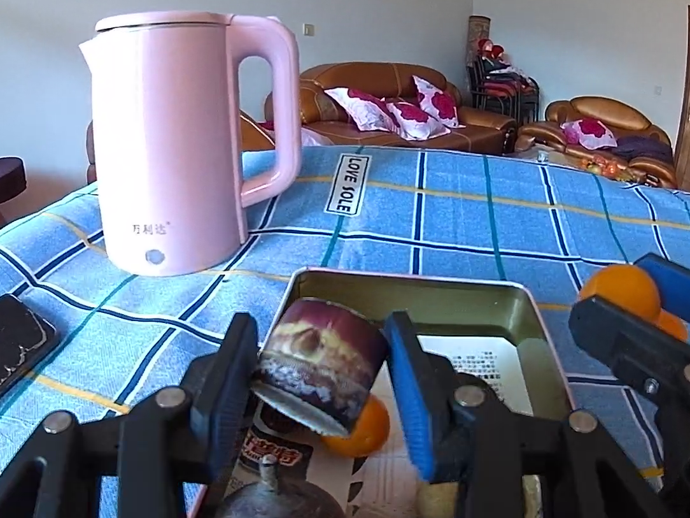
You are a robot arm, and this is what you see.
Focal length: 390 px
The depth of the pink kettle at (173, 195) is 29.4 cm.
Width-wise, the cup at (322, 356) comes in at 3.1 cm.
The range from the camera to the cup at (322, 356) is 9.6 cm.
